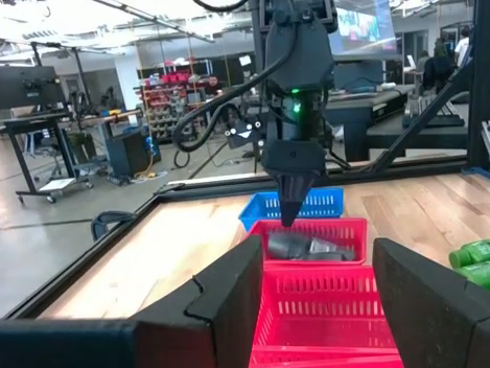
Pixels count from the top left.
Which half of the photo would you search to find the cap @ x=460, y=257, left or right?
Right.
Holding the cap @ x=460, y=257 still, which way must the gripper be shifted, left or right as the camera sees it, to end up at the cap @ x=460, y=257?
Right.
If only the right half of the picture were blacked out, would the green bottle @ x=488, y=250 be mostly blacked out too?
Yes.
